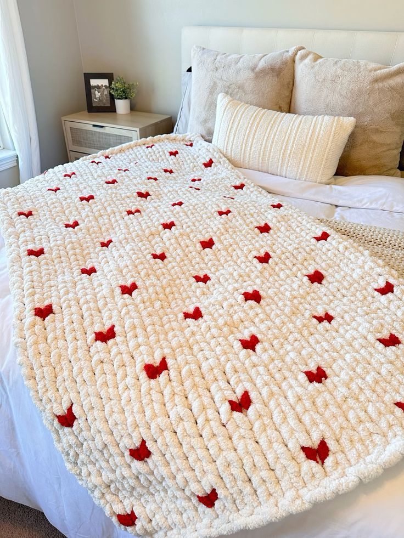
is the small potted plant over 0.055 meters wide Yes
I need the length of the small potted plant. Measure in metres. 0.20
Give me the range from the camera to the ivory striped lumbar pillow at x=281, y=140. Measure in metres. 2.23
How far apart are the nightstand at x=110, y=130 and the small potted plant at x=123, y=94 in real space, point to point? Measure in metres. 0.24
